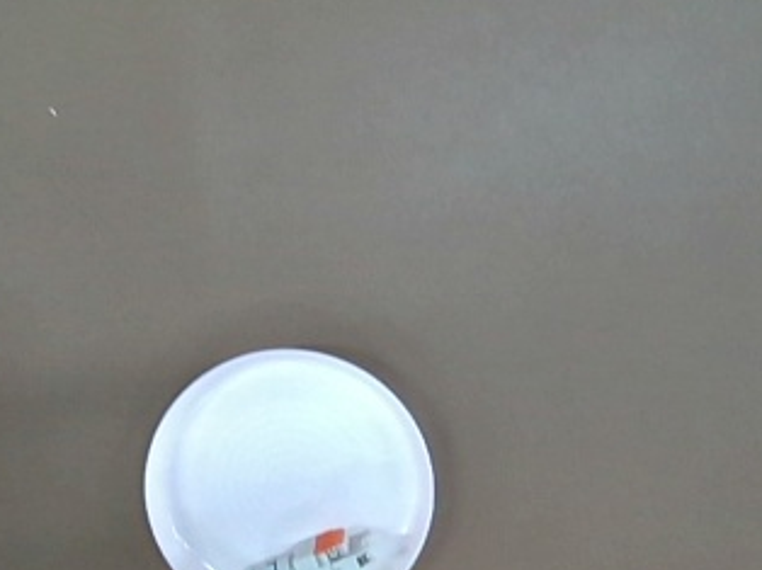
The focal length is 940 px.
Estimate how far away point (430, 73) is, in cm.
56.3
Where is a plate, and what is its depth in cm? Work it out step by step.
Location: (285, 447)
Edge pixels: (146, 488), (433, 488)
Size in pixels = 433 - 146 = 287 px
Real size ≈ 18.3 cm
Depth = focal length × real size / size in pixels = 940 × 18.3 / 287 = 59.9 cm
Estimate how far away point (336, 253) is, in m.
0.585
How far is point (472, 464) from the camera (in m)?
0.608
